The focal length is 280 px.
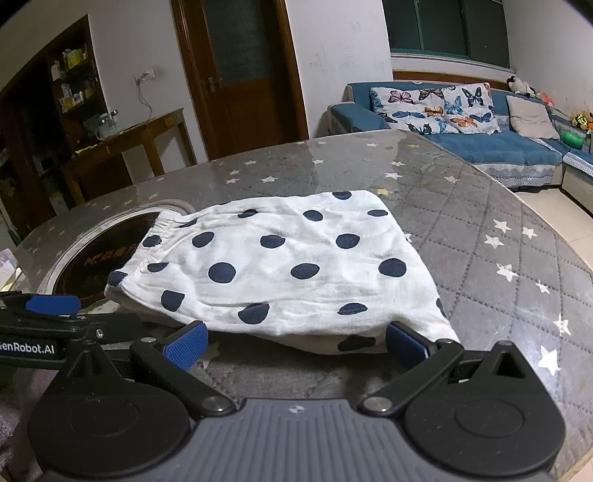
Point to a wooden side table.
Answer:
[128, 144]

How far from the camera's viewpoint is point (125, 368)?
0.076 meters

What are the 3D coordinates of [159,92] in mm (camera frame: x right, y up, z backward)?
(-1132, 1353, -1757)

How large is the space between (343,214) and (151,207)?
0.370 metres

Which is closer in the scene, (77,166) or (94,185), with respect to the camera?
(77,166)

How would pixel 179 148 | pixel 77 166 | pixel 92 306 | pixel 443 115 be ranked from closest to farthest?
pixel 92 306, pixel 77 166, pixel 443 115, pixel 179 148

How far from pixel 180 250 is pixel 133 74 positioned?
7.878ft

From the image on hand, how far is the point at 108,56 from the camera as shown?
143.3cm

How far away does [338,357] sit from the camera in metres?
0.169

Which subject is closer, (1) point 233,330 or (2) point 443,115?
(1) point 233,330

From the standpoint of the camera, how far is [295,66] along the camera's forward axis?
1.740 meters

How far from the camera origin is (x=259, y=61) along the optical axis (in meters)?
1.897

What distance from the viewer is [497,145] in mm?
1443

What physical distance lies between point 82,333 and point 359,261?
19.0 cm

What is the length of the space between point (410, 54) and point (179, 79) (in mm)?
2218

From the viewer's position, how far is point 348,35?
1590 mm

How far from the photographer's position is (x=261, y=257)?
0.217 meters

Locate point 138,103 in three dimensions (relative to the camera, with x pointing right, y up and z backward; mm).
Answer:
(-1341, 1301, -1774)
